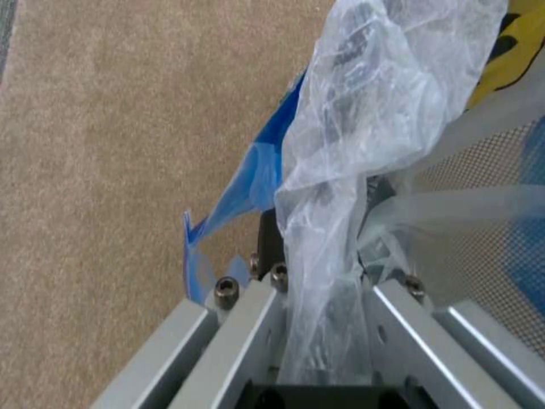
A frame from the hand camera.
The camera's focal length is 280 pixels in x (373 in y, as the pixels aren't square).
Question: What depth would a depth sensor at the camera report for the spot at pixel (217, 127)?
Answer: 41.7cm

Question: Which is farther away in this picture, the spot at pixel (176, 349) or the spot at pixel (39, 382)?
Answer: the spot at pixel (39, 382)

Question: How far away does the spot at pixel (160, 64) sit from the point where this was shot?
Answer: 43.4cm

Question: Compute the depth of the spot at pixel (135, 368) in camera coordinates.
Answer: 6.5cm

Question: am i right that the spot at pixel (498, 283) is further from camera than the spot at pixel (65, 115)
Return a boolean.
Answer: false

Question: Straight-line distance, the spot at pixel (176, 349) to the spot at pixel (65, 115)?
Answer: 43.2cm

